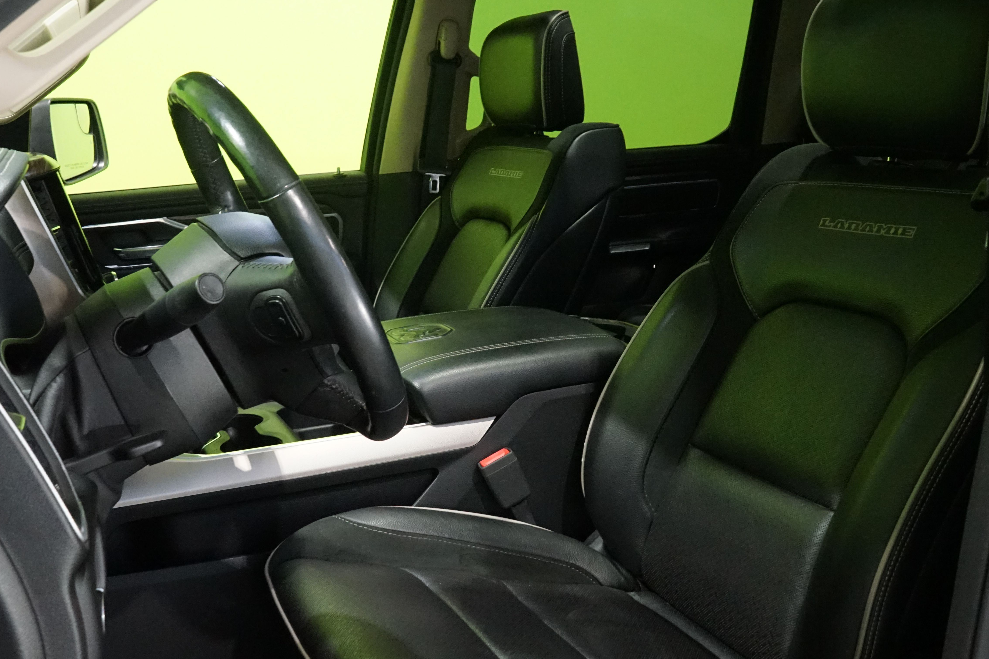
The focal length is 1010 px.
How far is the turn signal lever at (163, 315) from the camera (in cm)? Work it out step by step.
Edge pixels: (118, 347), (222, 281)
Real size ≈ 9.8 cm
Size in the image = √((222 − 118)² + (347 − 281)²) = 123 px
Distance = focal length × real size ÷ size in the image = 1010 × 9.8 ÷ 123 = 80.5 cm
